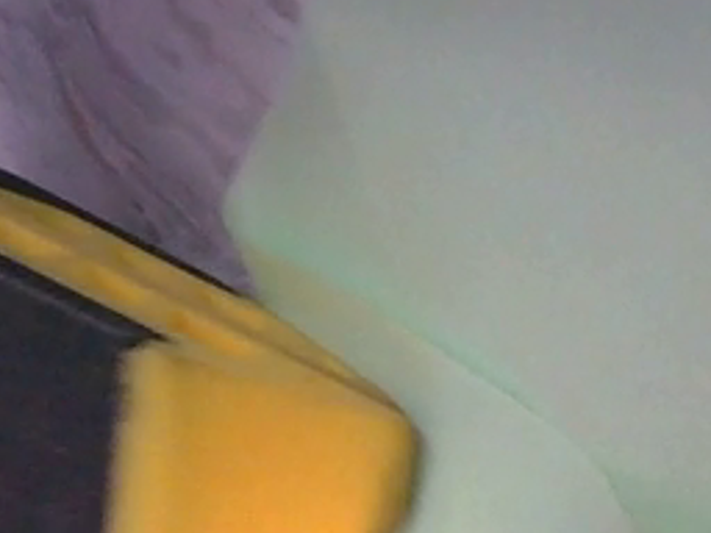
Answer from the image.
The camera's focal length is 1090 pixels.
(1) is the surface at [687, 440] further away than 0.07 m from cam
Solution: Yes
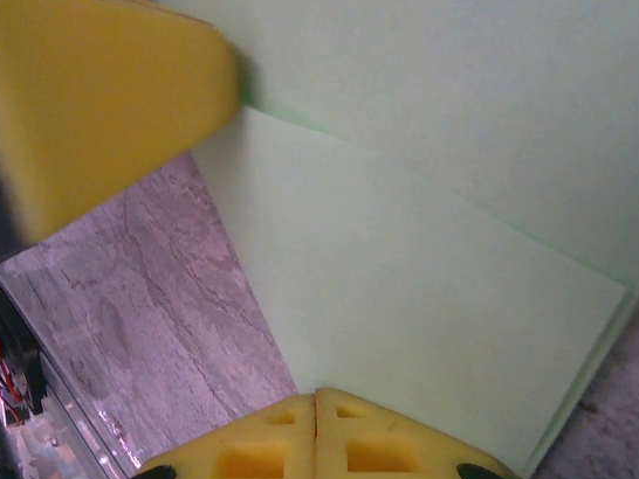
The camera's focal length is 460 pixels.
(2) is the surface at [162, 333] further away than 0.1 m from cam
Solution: Yes
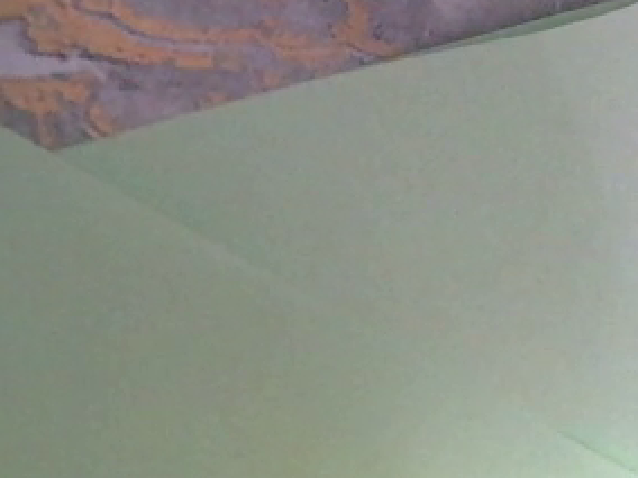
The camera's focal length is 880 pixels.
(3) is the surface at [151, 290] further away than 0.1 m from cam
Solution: No
